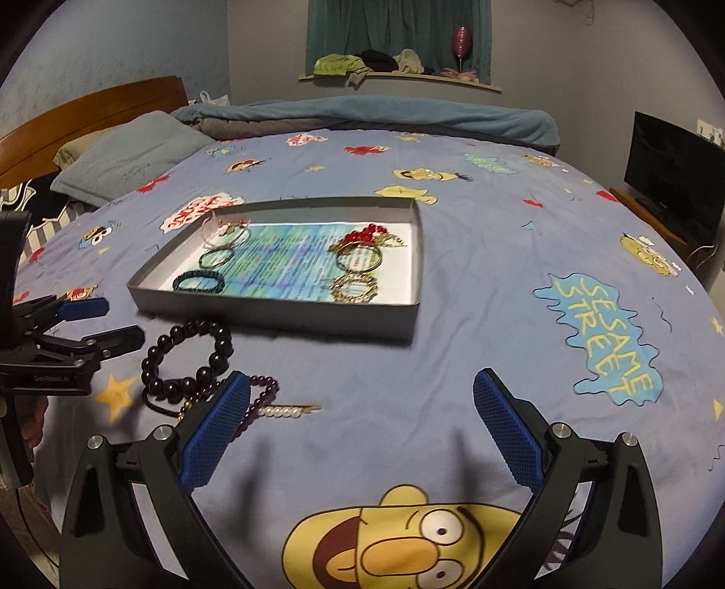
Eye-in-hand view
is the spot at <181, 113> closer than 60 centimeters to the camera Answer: Nope.
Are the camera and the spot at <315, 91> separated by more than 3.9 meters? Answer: Nope.
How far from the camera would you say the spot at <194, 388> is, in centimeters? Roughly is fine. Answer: 16 centimeters.
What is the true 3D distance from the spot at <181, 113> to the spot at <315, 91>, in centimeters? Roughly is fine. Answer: 120 centimeters.
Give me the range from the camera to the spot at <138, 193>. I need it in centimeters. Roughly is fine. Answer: 56 centimeters.
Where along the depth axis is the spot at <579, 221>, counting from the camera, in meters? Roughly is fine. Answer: 0.35 meters.
